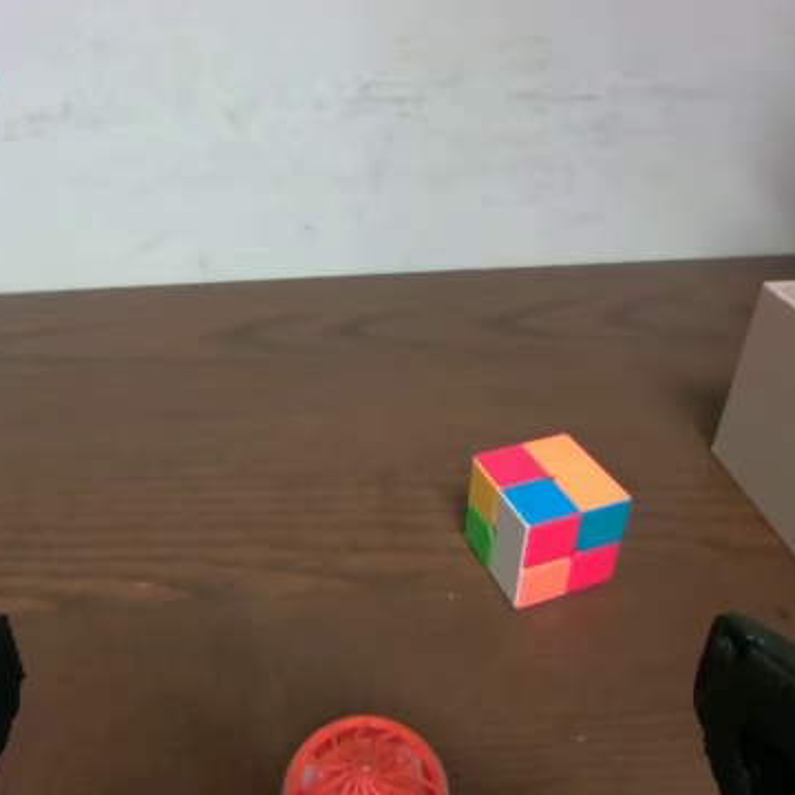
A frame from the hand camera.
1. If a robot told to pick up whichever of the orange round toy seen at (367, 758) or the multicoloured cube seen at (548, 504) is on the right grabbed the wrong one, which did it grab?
the orange round toy
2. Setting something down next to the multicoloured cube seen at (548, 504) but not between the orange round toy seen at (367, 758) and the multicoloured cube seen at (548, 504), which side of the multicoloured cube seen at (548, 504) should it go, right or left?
right
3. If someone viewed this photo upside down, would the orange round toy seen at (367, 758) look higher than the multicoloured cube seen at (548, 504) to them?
yes
